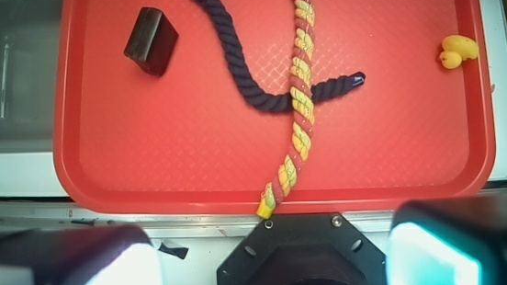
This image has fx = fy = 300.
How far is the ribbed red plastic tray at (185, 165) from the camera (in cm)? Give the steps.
True size ~ 41.2 cm
Edge pixels: (59, 62), (486, 54)
Apparent size = sqrt((486 - 59)**2 + (62 - 54)**2) = 427 px
Distance = focal length * true size / apparent size = 300 * 41.2 / 427 = 28.9 cm
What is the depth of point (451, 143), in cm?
29.3
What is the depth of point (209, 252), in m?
0.28
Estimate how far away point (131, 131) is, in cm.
27.9
